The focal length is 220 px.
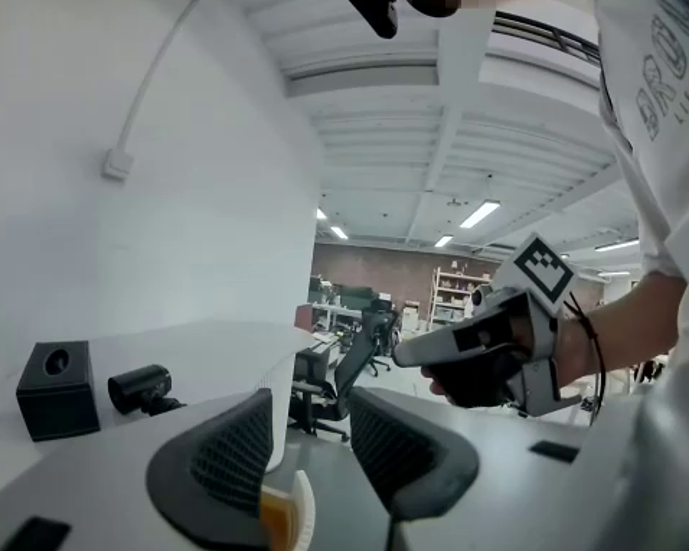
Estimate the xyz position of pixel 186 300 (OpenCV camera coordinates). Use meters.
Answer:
(-0.675, 0.107, 0.780)

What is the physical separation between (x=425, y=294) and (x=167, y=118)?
5417 millimetres

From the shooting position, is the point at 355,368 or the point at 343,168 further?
the point at 343,168

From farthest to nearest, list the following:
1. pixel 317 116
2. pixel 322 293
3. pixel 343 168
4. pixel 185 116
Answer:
pixel 322 293
pixel 343 168
pixel 317 116
pixel 185 116

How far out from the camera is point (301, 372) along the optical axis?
5.910ft

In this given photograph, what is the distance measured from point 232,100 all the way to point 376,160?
2031mm

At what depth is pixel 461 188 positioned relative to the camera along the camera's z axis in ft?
9.55

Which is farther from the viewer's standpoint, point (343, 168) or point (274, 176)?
point (343, 168)

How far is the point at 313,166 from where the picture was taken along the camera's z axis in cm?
204.7

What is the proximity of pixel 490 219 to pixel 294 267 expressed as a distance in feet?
13.04

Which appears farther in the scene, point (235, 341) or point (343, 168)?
point (343, 168)

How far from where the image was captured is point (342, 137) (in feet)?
7.08

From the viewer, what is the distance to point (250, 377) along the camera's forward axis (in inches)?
19.76

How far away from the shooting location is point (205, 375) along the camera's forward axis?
0.44m

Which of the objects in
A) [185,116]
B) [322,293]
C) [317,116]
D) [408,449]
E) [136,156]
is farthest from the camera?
[322,293]

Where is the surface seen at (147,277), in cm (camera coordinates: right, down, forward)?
(-70.1, 0.1, 58.9)

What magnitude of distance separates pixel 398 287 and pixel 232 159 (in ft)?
15.39

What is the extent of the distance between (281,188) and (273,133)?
39.3cm

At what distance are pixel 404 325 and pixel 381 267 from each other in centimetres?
149.2

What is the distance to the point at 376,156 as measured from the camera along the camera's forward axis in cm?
247.8

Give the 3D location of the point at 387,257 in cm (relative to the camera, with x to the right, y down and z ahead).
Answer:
(100.9, -42.7, 518.1)

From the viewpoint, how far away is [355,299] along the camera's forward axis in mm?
4034

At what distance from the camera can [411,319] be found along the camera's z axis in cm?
517.6
